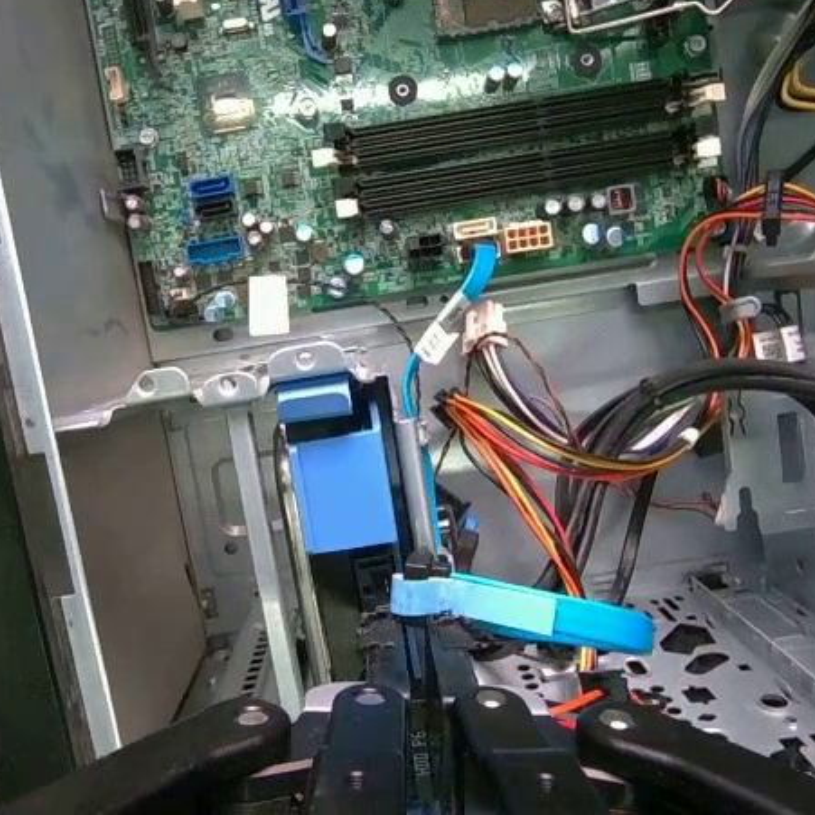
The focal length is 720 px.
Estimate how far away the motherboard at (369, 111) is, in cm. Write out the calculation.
Physical size ≈ 24.9 cm
Opposite edges: (113, 140), (711, 73)
Size in pixels = √((711 − 113)² + (140 − 73)²) = 602 px
Distance = focal length × physical size ÷ size in pixels = 720 × 24.9 ÷ 602 = 29.8 cm
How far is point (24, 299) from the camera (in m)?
0.155
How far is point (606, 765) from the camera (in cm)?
9.8
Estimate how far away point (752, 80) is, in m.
0.305
